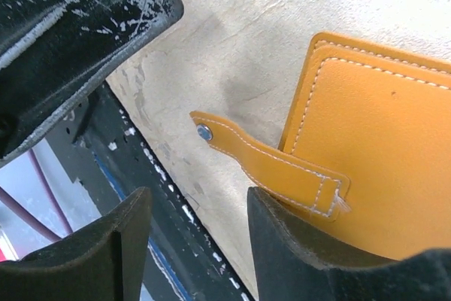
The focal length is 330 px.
Question: Splitting the image down the middle, would the right piece hold more or less of the card holder seen at [389, 166] than the left piece?
Answer: more

Question: Which side should I shove the card holder seen at [389, 166] from, left or right, so it slides out of the frame across the more distant side edge?
Answer: right

